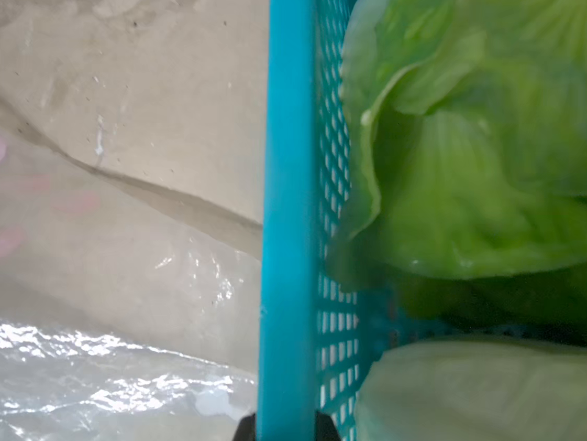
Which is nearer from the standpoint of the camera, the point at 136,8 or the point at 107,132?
the point at 107,132

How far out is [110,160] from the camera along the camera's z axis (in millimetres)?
228

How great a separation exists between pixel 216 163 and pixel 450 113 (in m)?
0.150

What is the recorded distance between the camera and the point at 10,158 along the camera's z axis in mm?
236

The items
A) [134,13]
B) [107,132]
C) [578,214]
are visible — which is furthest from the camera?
[134,13]

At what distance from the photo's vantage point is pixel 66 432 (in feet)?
0.623

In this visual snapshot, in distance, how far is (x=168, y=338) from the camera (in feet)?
0.645

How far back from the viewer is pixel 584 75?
0.310ft

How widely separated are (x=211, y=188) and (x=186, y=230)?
0.092 ft

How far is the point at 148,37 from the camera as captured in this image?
0.816 ft

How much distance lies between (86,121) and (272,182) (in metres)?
0.205

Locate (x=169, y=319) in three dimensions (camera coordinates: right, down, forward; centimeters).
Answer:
(-7.2, 5.4, 19.9)

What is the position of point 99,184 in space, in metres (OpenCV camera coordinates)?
(-0.126, -0.021, 0.225)

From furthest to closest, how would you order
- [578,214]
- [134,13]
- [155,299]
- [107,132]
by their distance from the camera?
[134,13] → [107,132] → [155,299] → [578,214]

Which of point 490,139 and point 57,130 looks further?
point 57,130

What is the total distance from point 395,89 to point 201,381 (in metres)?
0.167

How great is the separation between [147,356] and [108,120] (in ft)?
0.481

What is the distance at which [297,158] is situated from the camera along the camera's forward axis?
93 millimetres

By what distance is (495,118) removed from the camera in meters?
0.099

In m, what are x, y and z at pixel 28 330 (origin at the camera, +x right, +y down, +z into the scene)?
(-0.161, 0.062, 0.206)

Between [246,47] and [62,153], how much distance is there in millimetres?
140

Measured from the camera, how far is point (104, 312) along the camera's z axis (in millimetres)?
204
